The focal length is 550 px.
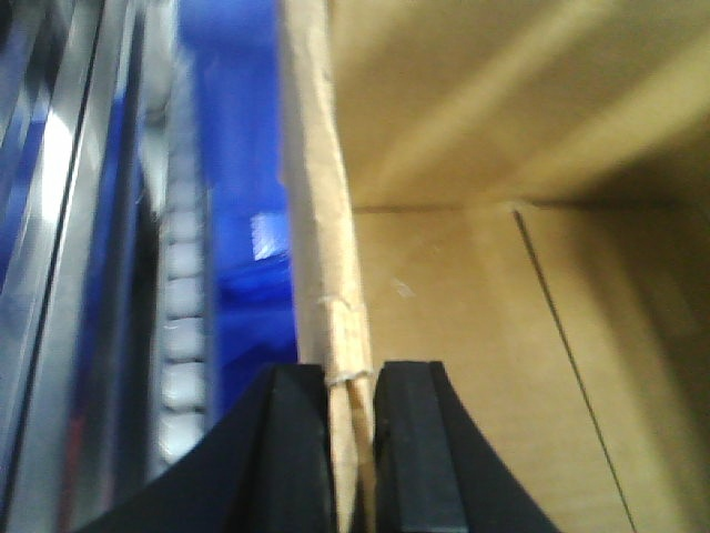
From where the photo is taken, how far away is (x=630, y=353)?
0.35m

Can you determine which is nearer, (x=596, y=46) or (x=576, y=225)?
(x=596, y=46)

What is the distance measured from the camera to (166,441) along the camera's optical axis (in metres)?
0.32

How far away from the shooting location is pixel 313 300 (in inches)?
4.52

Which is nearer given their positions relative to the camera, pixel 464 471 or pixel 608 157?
pixel 464 471

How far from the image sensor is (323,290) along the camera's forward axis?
11.4 centimetres

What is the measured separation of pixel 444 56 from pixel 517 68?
0.132 ft

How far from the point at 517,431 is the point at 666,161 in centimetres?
20.1

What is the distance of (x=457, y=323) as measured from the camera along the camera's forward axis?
333mm

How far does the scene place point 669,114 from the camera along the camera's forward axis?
12.67 inches

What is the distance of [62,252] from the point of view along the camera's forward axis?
1.245 feet

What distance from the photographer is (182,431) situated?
330 mm

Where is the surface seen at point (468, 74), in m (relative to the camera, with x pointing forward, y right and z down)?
(0.269, 0.062, -0.081)

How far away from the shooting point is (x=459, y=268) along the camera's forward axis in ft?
1.16

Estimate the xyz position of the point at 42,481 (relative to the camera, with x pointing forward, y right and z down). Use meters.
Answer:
(0.294, -0.160, 0.128)

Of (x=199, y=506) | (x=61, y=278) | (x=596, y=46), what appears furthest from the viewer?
(x=61, y=278)

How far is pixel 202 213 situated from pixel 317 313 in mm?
330

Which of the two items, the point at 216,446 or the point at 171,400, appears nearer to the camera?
the point at 216,446

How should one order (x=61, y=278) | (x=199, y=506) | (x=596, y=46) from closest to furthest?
(x=199, y=506)
(x=596, y=46)
(x=61, y=278)

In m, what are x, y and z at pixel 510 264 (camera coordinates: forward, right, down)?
(0.366, 0.112, 0.016)

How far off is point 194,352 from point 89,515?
0.11 metres

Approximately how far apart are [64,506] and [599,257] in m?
0.36

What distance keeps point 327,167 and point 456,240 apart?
249mm
